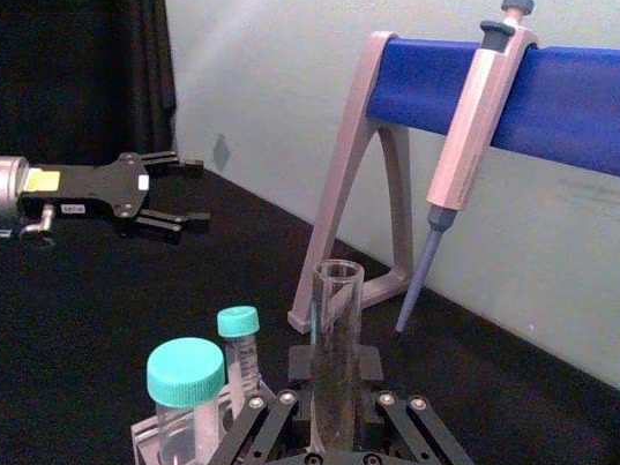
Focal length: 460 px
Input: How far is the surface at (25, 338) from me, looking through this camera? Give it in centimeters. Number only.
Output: 42.1
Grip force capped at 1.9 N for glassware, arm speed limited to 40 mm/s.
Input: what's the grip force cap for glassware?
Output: 1.9 N
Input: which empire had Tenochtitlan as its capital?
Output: The Aztec Empire
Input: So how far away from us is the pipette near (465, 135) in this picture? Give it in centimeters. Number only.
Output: 28.5
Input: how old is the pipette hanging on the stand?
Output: Can't tell from the photo
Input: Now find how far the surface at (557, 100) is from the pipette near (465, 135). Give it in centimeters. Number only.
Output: 5.6
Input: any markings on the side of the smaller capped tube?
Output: Yes, graduation lines
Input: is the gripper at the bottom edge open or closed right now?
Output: Closed around a clear glass tube
